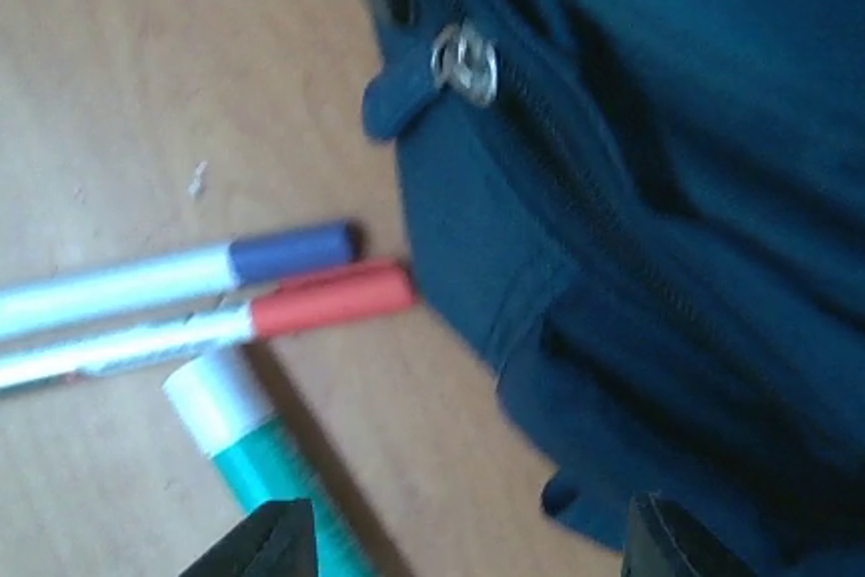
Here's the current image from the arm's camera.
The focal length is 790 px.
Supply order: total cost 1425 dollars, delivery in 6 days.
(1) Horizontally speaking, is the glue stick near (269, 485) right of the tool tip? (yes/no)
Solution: No.
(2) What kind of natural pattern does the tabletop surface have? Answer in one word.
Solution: Woodgrain
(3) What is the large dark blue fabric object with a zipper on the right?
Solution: A bag or backpack
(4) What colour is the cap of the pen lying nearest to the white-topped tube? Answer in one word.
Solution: Red
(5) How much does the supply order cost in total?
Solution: 1425 dollars
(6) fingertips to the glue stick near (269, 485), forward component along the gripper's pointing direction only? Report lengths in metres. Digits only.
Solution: 0.074
